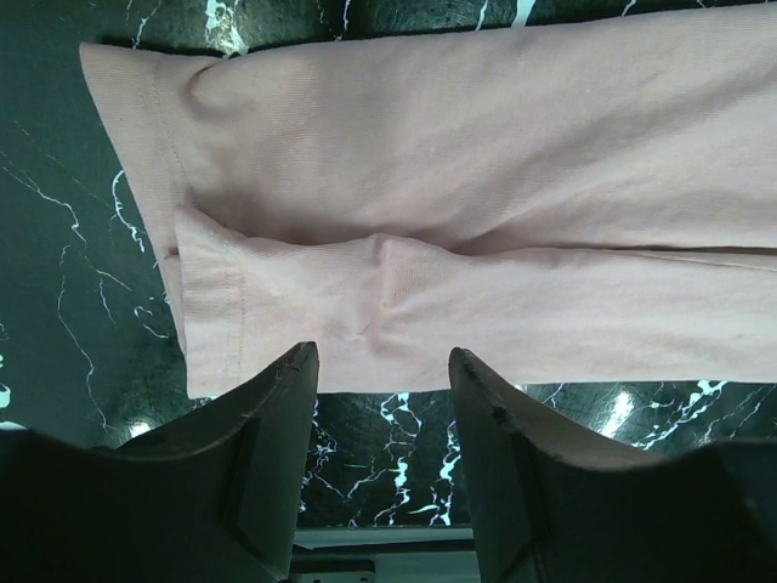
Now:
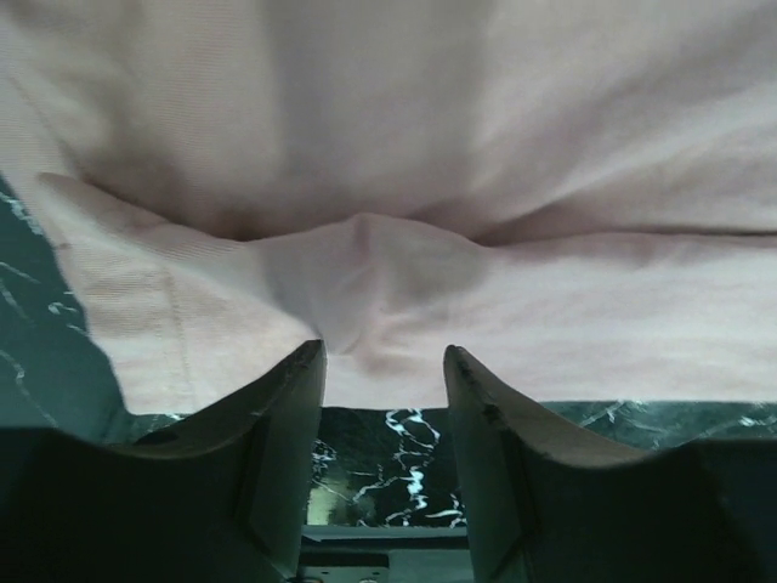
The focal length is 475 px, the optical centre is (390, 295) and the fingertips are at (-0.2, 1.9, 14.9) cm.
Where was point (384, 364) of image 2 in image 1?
[385, 349]
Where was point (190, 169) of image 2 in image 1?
[265, 204]
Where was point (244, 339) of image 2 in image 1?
[286, 328]
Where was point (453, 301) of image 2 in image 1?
[435, 296]
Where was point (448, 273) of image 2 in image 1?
[433, 274]
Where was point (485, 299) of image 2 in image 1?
[456, 294]
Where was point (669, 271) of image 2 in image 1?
[574, 273]
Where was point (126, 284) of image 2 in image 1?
[213, 282]
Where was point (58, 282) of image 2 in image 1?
[147, 289]
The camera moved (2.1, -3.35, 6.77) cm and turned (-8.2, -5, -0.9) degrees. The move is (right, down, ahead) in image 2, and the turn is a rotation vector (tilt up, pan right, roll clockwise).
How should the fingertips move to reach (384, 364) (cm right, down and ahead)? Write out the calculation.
Same point in image 1: (385, 349)
Lens distortion: small
Without the rotation = (385, 349) rotated by (8.2, 5, 0.9) degrees = (426, 281)
Shift in y = 281 − 364 = -83 px
Pixels from centre = 281 − 295 = -14 px
Depth = (focal length × move down − pixels from centre × move ahead) ÷ shift = (475 × (-3.35) − (-14) × 6.77) ÷ (-83) = (-1591.25 − (-94.78)) ÷ (-83) = -1496.47 ÷ (-83) = 18.0 cm
Right of the camera = (x − centre x) × depth ÷ focal length = (384 − 390) × 18.0 ÷ 475 = -0.2 cm
Down from the camera = (y − centre y) × depth ÷ focal length = (364 − 295) × 18.0 ÷ 475 = 2.6 cm
From the fingertips = (right, down, depth) − fingertips = (-0.2, 2.6, 18.0) − (-0.2, 1.9, 14.9) = (0.0, 0.7, 3.1) cm
Between the fingers? no
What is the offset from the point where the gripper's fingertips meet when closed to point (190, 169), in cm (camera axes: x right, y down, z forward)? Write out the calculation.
Same point in image 1: (265, 204)
Lens distortion: small
Without the rotation = (265, 204) rotated by (8.2, 5, 0.9) degrees = (307, 132)
Shift in x = 307 − 190 = 117 px
Pixels from centre = 307 − 390 = -83 px
Depth = (focal length × move right − pixels from centre × move ahead) ÷ shift = (475 × 2.1 − (-83) × 6.77) ÷ 117 = (997.5 − (-561.91)) ÷ 117 = 1559.41 ÷ 117 = 13.3 cm
Right of the camera = (x − centre x) × depth ÷ focal length = (190 − 390) × 13.3 ÷ 475 = -5.6 cm
Down from the camera = (y − centre y) × depth ÷ focal length = (169 − 295) × 13.3 ÷ 475 = -3.5 cm
From the fingertips = (right, down, depth) − fingertips = (-5.6, -3.5, 13.3) − (-0.2, 1.9, 14.9) = (-5.4, -5.4, -1.6) cm
Between the fingers? no
